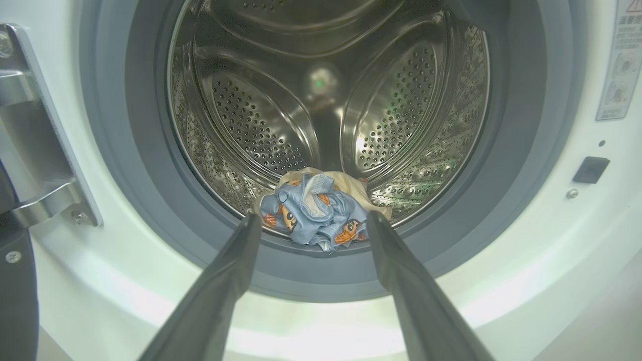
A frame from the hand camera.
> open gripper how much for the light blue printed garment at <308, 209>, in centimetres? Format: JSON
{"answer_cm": 11.0}
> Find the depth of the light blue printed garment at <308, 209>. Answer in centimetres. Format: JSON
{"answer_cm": 28.9}
